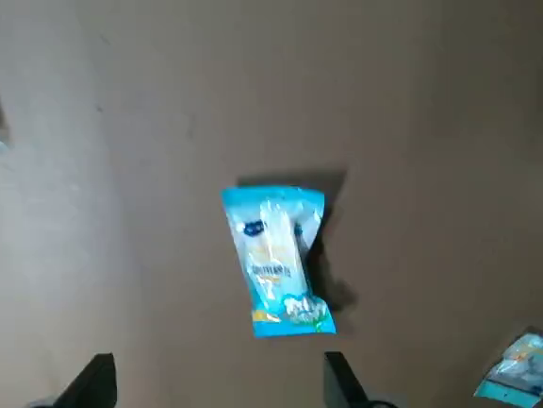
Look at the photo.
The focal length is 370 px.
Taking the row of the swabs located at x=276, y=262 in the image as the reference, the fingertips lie below it.
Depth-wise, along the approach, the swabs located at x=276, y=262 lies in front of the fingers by 20 cm.
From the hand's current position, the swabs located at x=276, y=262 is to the right.
